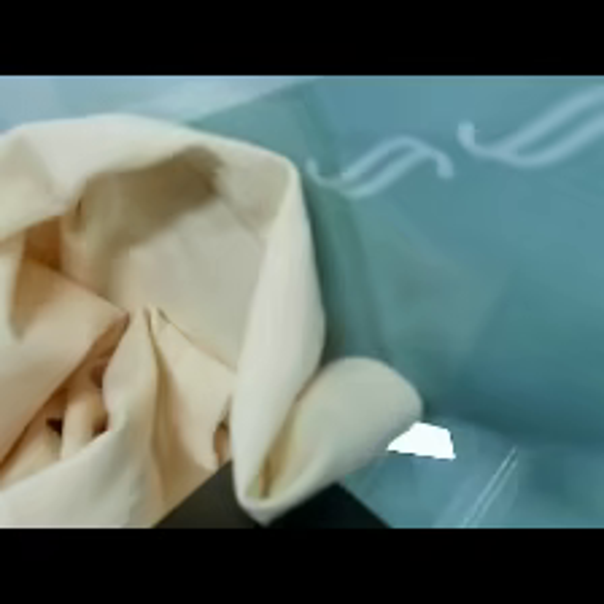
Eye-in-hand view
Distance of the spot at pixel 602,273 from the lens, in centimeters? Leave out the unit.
11.3
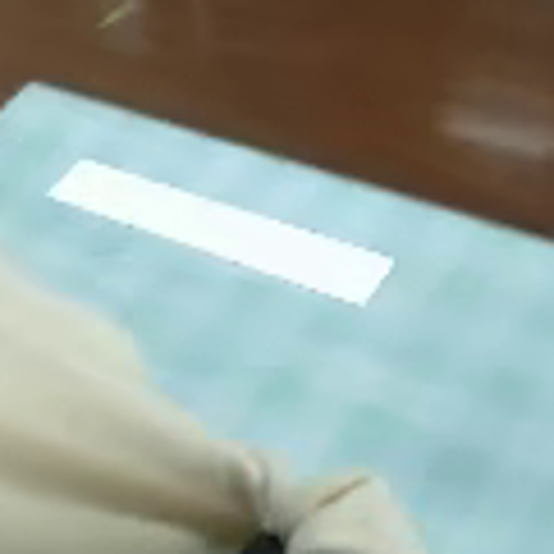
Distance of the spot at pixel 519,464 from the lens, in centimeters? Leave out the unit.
73.6
